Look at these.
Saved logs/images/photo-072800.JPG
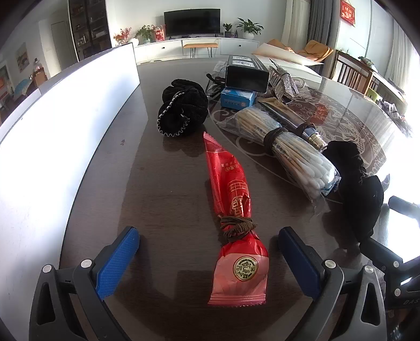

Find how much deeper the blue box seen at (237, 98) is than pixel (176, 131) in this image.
Estimated 0.03 m.
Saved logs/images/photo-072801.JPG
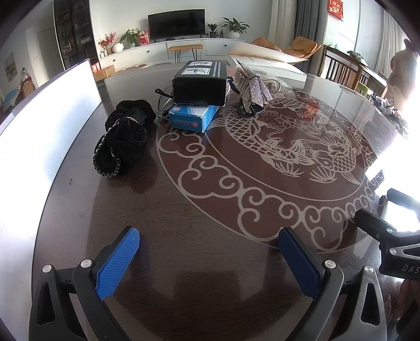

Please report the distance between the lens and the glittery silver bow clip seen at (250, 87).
Close to 0.18 m.
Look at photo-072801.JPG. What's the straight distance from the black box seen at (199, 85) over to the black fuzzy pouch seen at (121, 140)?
I'd say 0.09 m.
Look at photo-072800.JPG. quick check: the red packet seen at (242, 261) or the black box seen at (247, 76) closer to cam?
The red packet is nearer.
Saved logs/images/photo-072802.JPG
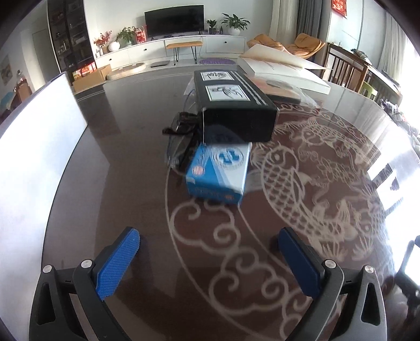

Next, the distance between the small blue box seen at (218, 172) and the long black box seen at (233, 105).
About 0.05 m, straight-line.
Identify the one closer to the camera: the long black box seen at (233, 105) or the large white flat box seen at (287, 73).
The long black box is nearer.
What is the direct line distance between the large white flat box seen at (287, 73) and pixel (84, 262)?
I get 0.41 m.
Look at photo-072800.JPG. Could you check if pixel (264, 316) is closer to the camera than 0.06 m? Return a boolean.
False
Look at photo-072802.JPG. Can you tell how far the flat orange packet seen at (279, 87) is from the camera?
Approximately 0.25 m.
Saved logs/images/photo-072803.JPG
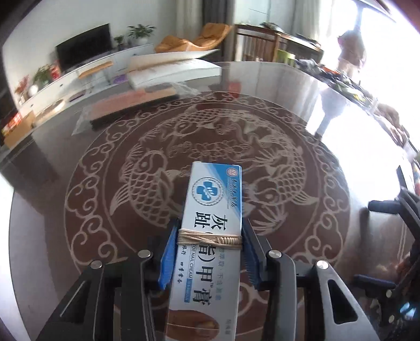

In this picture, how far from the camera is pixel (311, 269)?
I'd estimate 0.06 m.
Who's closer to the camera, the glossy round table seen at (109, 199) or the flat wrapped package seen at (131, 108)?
The glossy round table, by the look of it.
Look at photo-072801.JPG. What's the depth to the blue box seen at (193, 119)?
The depth is 0.17 m.
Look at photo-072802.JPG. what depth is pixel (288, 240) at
About 0.09 m.
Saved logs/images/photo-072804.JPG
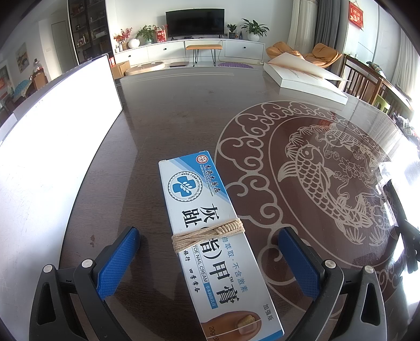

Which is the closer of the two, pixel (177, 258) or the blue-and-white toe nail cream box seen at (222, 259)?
The blue-and-white toe nail cream box seen at (222, 259) is in front.
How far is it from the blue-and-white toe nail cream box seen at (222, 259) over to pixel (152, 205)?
Straight line: 0.08 m.
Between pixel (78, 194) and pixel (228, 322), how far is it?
0.17 m or so.
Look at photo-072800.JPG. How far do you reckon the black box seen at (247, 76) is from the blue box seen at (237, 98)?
The distance is about 0.04 m.
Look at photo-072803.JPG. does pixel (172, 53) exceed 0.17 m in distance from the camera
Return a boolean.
True
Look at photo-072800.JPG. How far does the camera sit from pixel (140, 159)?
Maybe 0.16 m.
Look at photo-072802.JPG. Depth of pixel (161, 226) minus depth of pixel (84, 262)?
By about 0.06 m.
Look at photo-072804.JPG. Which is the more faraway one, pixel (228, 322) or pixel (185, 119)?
I'd go with pixel (185, 119).
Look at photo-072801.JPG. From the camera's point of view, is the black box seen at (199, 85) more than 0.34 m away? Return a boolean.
False
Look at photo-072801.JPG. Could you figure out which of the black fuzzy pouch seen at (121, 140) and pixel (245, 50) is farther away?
Pixel (245, 50), by depth.
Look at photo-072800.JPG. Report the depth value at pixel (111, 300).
I'd estimate 0.08 m.
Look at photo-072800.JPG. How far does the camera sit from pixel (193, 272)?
About 0.09 m from the camera.
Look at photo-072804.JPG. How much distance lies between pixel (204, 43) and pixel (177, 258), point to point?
It comes to 2.64 m.
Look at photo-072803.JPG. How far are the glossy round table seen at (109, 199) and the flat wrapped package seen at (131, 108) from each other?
It comes to 0.16 m.
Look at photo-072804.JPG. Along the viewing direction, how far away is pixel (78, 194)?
0.13 m.
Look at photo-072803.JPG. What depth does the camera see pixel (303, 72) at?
0.56 m from the camera.
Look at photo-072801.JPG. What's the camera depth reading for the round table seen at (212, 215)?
The camera is 0.12 m from the round table seen at (212, 215).
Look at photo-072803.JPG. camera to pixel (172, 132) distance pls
Pixel (172, 132) sits about 0.20 m away.
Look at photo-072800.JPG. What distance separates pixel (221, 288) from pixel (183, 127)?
That's roughly 0.15 m.
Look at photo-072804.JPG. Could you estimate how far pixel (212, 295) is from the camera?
Looks like 0.06 m.
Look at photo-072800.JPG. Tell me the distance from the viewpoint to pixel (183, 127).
0.17 m, roughly.
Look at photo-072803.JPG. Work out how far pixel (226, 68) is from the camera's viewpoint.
0.41 m from the camera.
